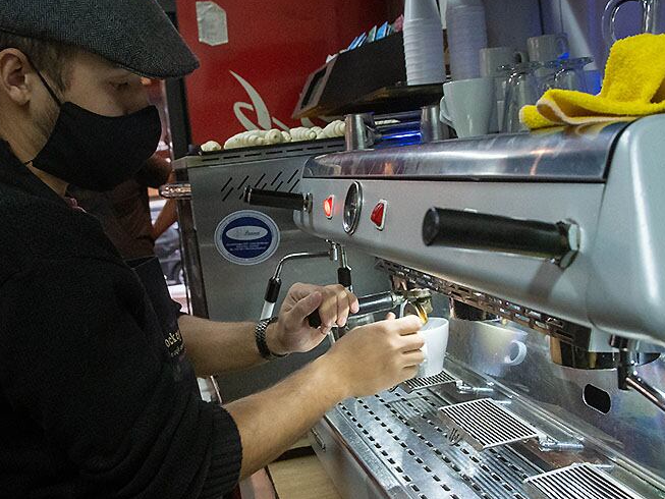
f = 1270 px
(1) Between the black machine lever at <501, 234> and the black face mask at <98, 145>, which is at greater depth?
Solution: the black face mask
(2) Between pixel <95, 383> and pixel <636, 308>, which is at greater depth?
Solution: pixel <95, 383>
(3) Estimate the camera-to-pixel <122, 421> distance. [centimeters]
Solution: about 120.6 cm
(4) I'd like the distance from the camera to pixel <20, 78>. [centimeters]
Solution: about 130.1 cm
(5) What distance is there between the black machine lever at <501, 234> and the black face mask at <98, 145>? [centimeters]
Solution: about 55.3 cm
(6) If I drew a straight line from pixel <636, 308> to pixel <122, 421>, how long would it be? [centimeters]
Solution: about 51.5 cm
